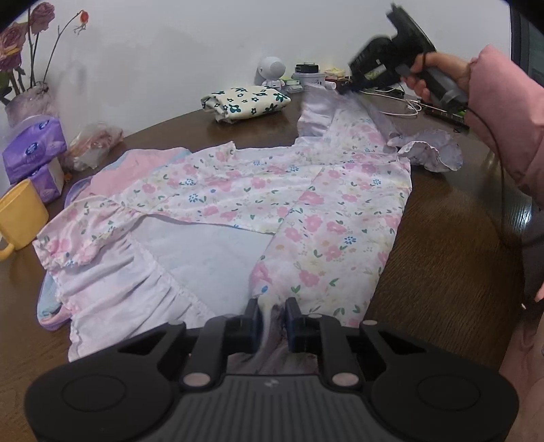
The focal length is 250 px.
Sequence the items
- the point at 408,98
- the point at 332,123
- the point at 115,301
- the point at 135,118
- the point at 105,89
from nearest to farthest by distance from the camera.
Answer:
the point at 115,301 → the point at 332,123 → the point at 105,89 → the point at 135,118 → the point at 408,98

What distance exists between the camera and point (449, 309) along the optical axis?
0.158m

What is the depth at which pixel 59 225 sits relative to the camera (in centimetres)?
19.2

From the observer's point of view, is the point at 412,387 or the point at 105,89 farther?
the point at 105,89

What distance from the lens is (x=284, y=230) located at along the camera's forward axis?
0.701ft

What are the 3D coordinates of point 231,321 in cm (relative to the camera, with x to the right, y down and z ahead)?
(-1.8, 3.1, 10.4)

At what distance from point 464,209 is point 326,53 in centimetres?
86.1

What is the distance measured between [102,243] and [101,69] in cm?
55.1

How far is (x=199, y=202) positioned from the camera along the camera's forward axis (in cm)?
25.4

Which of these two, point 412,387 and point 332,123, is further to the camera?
point 332,123

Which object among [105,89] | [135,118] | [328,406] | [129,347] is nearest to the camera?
[328,406]

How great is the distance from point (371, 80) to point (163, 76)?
53.7 cm

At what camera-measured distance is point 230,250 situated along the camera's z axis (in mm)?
208

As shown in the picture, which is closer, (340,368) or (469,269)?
(340,368)

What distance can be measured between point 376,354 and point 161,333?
0.251ft

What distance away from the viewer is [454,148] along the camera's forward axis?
27.6cm

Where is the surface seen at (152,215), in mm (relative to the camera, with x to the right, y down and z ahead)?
(-123, -33, 238)

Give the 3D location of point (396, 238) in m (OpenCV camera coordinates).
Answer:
(0.115, -0.008, 0.216)

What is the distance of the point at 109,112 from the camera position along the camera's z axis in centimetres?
48.7

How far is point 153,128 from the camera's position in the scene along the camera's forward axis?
0.550 metres

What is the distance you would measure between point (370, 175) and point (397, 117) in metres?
0.385

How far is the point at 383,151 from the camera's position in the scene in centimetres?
32.3

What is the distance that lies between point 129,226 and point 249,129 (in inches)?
12.58
